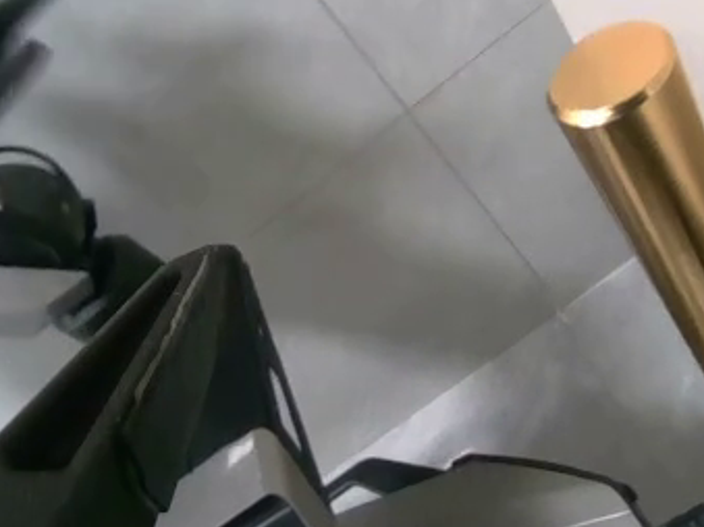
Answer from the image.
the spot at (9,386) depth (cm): 79
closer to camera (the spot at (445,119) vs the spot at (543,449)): spot at (445,119)
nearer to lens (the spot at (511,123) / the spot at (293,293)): spot at (511,123)
